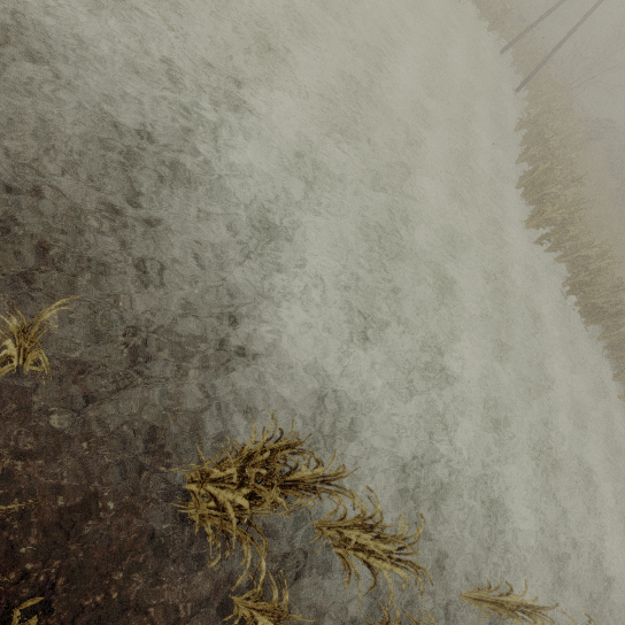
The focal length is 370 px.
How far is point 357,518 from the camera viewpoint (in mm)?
4462

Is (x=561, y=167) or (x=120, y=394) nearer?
(x=120, y=394)

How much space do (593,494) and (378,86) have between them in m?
13.9

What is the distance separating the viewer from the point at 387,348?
7.46 m

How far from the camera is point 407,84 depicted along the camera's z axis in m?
12.9

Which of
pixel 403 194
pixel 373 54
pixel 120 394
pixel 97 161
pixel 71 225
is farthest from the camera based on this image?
pixel 373 54

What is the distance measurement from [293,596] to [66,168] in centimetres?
621

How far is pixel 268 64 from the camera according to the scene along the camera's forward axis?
8398 mm

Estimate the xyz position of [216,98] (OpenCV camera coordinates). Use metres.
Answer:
(-1.83, -4.12, 7.03)

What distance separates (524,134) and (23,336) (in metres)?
24.1

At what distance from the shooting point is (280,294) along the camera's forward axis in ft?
20.7

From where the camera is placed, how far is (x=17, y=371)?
3.93 metres

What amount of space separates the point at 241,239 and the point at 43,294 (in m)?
2.86

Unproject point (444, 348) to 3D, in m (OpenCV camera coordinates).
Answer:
(3.15, 0.85, 8.63)

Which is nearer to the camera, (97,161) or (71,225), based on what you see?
(71,225)

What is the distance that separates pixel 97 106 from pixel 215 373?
4.30 metres

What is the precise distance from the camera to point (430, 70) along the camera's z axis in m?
14.9

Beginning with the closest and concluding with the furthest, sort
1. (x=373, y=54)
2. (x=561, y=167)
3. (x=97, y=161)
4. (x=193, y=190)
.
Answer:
(x=97, y=161)
(x=193, y=190)
(x=373, y=54)
(x=561, y=167)

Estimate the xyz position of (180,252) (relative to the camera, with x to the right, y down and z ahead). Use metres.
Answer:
(-1.92, -0.89, 5.48)

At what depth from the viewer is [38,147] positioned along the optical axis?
480 cm

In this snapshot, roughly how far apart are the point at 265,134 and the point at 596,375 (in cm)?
1480

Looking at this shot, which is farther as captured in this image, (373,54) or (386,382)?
(373,54)

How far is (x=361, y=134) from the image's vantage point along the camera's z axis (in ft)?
32.2
